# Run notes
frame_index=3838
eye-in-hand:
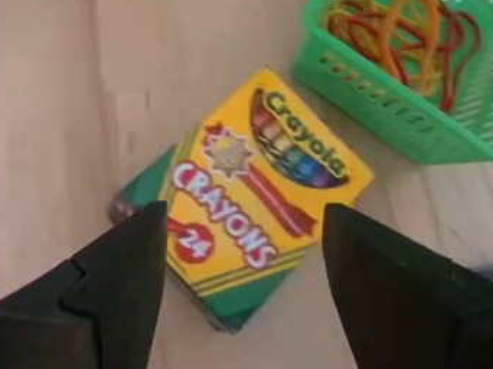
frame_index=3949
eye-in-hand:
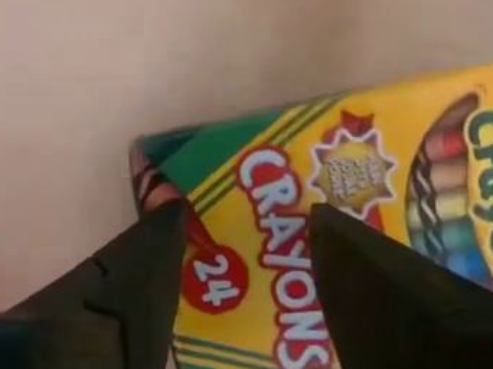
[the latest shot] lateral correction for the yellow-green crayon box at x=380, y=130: 1.2 inches to the right.
